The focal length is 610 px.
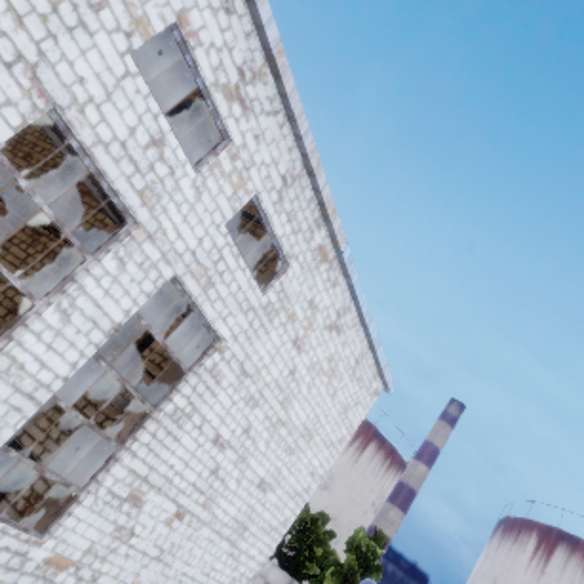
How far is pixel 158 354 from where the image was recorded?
17.1 meters

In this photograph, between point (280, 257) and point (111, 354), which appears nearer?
point (280, 257)

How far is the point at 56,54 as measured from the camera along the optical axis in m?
9.52

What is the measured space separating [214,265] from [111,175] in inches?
143

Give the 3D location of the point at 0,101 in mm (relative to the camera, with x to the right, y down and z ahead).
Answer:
(-4044, -2803, 9334)

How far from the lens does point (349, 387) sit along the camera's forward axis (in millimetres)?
22506

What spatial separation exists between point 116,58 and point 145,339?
9568 mm

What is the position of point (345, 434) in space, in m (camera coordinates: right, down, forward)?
(2.21, 5.17, 24.00)

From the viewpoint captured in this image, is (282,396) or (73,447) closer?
(73,447)

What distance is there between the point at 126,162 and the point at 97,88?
1.47 m

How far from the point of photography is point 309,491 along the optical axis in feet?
77.2

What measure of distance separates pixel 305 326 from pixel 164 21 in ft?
32.9

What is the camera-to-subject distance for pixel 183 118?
17.8m

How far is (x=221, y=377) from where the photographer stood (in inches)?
645

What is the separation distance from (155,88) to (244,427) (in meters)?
9.46

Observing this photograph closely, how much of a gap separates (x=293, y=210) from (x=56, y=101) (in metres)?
6.78

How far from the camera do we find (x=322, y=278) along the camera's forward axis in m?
18.0

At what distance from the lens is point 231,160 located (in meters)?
13.2

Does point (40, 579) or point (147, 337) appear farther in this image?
point (147, 337)

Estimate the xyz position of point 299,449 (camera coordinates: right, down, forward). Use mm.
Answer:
(469, 5030, 21509)

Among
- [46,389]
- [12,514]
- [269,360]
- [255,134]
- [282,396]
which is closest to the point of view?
[46,389]

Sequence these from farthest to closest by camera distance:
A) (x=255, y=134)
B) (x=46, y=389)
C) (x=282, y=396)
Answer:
(x=282, y=396) → (x=255, y=134) → (x=46, y=389)

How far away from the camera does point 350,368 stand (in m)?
22.0
